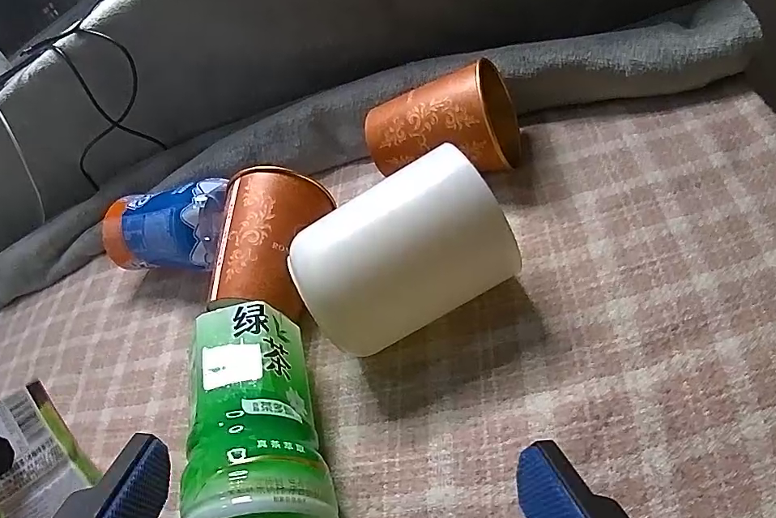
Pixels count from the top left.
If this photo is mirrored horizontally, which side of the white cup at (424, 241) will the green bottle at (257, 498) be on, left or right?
right
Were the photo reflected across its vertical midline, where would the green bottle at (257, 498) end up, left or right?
right
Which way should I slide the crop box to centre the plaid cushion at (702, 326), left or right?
right
